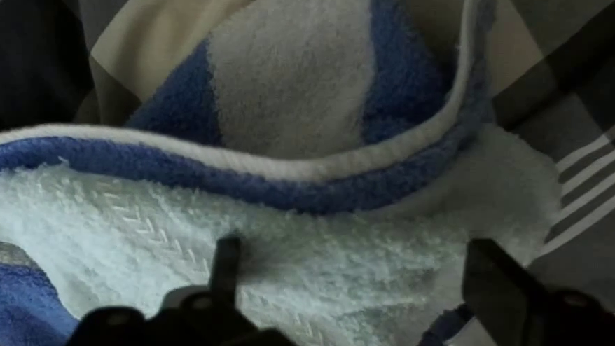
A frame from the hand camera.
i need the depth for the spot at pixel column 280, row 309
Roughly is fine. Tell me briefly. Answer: 18 cm from the camera.
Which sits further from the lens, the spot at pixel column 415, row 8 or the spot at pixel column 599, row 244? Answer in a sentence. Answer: It would be the spot at pixel column 599, row 244.
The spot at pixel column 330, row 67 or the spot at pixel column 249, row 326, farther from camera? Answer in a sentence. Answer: The spot at pixel column 330, row 67 is the farther one.
